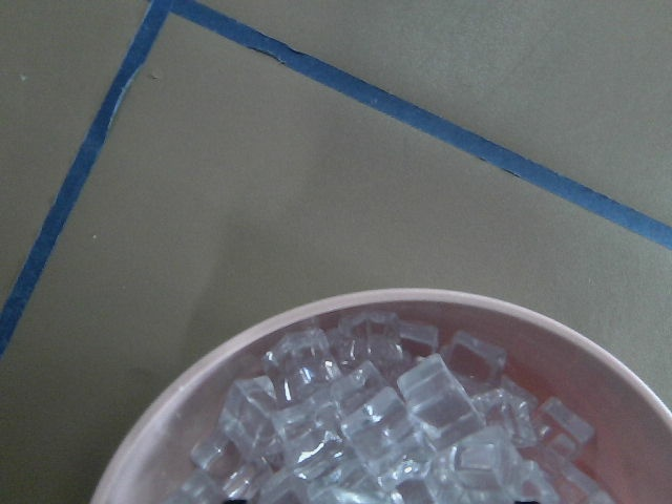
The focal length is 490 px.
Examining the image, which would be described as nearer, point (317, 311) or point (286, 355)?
point (317, 311)

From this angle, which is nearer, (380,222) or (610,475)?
(610,475)

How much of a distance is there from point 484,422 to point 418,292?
68 millimetres

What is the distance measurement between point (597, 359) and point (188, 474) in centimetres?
15.6

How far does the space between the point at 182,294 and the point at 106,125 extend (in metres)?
0.09

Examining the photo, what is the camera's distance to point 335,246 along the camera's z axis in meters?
0.24

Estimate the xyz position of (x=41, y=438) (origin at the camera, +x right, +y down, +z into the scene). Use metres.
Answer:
(-0.146, 0.093, 0.238)

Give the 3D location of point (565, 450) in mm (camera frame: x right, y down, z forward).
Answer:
(90, 79, 192)

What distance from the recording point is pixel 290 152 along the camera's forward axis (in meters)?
0.24

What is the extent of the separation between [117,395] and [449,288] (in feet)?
0.57

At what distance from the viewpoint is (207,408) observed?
0.621ft

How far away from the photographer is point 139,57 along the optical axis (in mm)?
238

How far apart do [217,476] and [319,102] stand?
174 mm

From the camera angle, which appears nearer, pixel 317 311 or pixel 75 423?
pixel 317 311

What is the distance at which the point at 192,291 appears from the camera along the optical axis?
0.785 ft

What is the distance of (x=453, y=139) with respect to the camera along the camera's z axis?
241 mm

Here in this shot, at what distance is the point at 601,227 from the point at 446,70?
0.361 ft

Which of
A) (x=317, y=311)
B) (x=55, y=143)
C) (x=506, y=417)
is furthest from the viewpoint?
(x=55, y=143)

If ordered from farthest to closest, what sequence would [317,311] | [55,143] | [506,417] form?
[55,143] > [506,417] > [317,311]

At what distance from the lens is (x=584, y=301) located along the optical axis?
24.3 cm

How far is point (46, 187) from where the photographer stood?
238mm

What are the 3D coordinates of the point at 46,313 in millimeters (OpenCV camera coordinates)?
(-143, 31, 238)

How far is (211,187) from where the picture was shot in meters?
0.24
